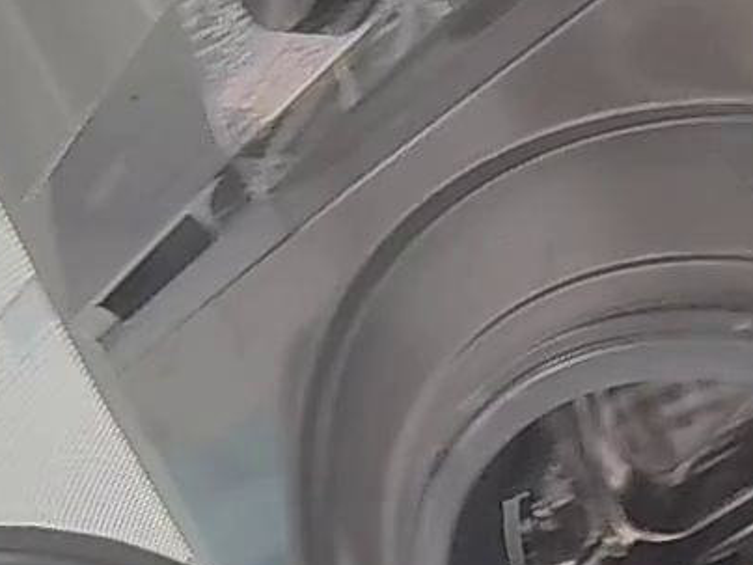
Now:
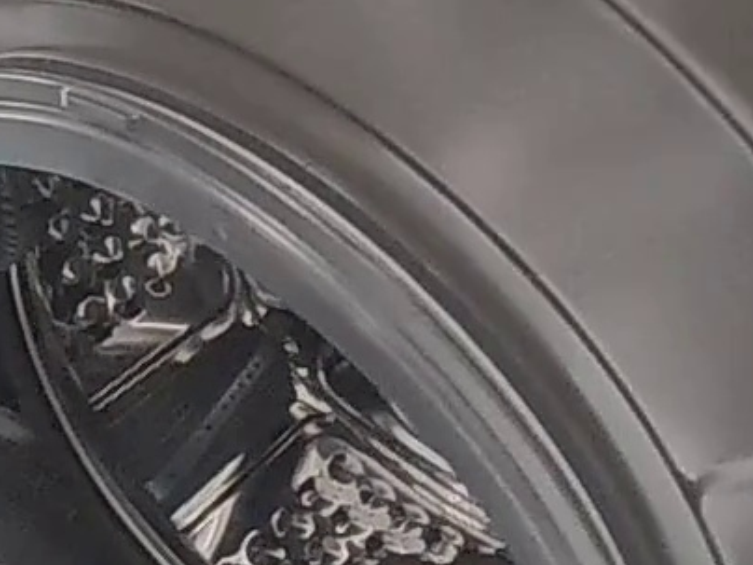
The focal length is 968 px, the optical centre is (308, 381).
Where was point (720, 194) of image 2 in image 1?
out of view
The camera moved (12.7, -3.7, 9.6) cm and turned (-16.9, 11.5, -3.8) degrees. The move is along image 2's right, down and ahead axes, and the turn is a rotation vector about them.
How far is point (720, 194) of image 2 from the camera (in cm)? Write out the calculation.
Match in image 1: out of view, so can't triangulate
Estimated depth ≈ 12.1 cm
